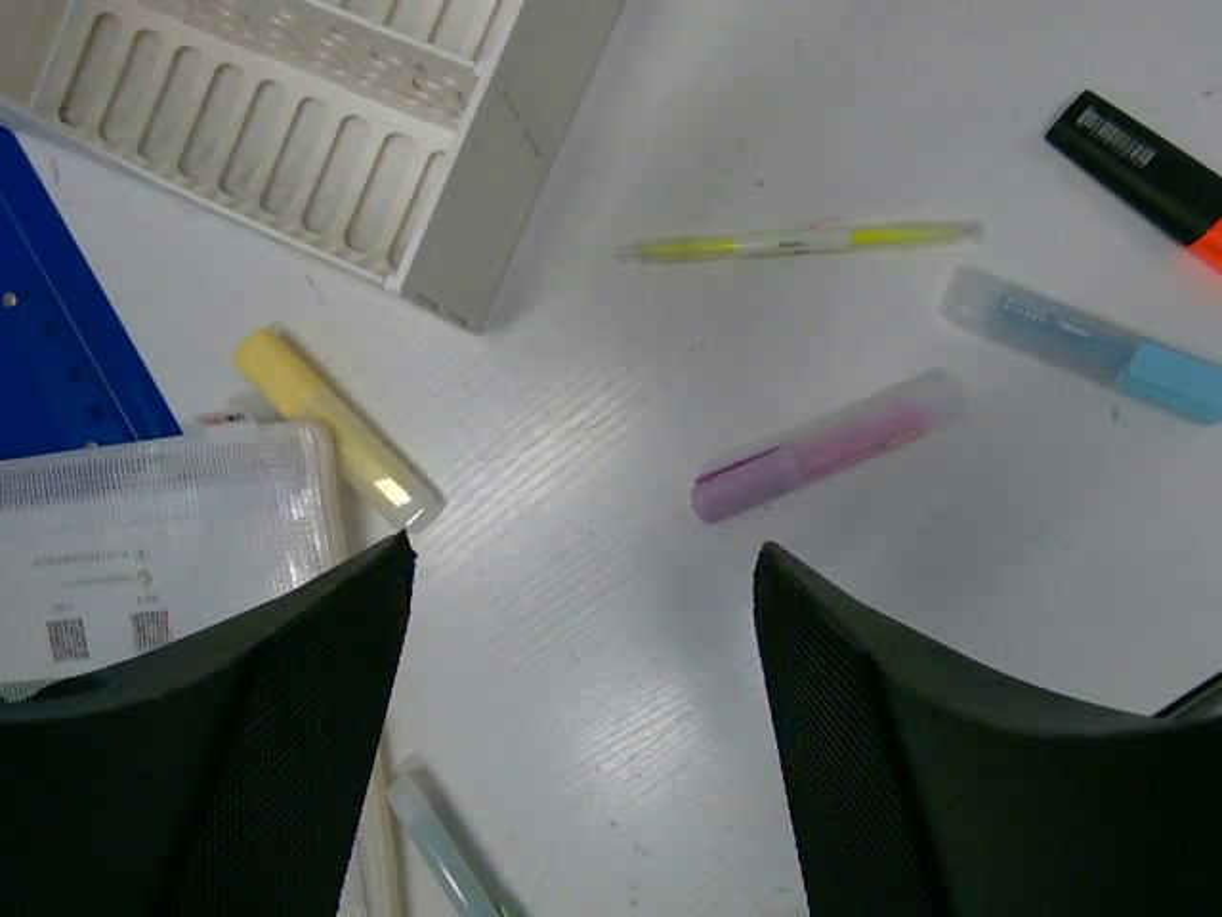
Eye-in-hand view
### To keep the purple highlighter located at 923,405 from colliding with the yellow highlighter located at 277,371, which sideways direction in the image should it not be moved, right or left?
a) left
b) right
a

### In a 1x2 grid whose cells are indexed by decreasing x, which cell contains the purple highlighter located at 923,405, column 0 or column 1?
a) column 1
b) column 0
b

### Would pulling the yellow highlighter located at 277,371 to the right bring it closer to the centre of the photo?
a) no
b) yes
b

